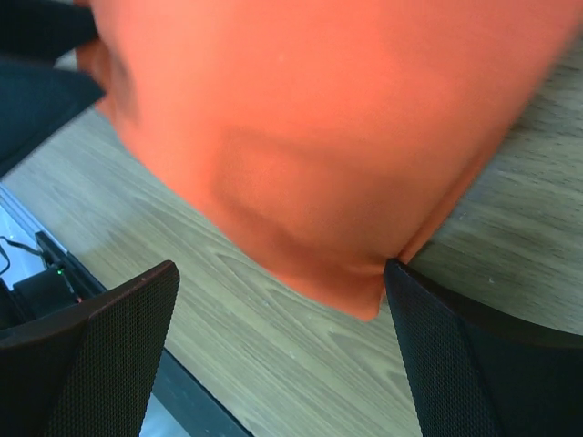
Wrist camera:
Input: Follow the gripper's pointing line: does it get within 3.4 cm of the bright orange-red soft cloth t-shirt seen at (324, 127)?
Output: no
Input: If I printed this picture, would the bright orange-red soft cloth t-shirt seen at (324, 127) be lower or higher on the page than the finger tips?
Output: higher
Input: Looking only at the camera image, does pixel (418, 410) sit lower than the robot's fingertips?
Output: yes
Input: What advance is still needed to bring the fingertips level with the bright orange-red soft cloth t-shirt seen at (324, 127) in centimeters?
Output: 2.5
